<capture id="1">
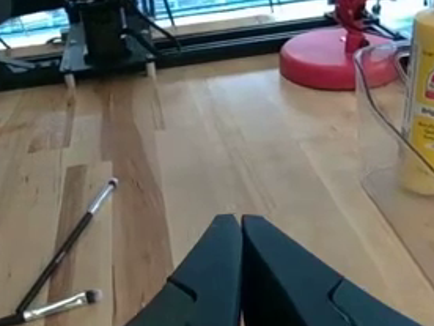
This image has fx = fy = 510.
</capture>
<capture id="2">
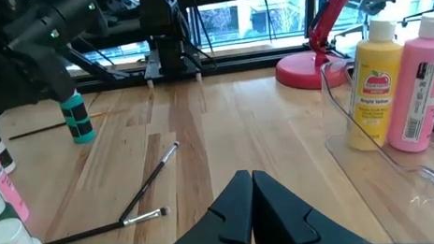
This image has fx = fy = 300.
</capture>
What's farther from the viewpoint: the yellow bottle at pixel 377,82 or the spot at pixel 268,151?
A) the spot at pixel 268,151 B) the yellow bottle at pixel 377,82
A
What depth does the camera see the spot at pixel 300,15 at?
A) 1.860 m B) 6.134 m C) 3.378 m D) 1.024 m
C
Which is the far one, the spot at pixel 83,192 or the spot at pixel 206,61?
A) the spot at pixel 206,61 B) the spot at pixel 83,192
A
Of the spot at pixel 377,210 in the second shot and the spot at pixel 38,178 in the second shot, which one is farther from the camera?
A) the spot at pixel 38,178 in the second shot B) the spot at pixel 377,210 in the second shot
A
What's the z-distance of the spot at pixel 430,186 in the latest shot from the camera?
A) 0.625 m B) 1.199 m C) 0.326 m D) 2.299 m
C
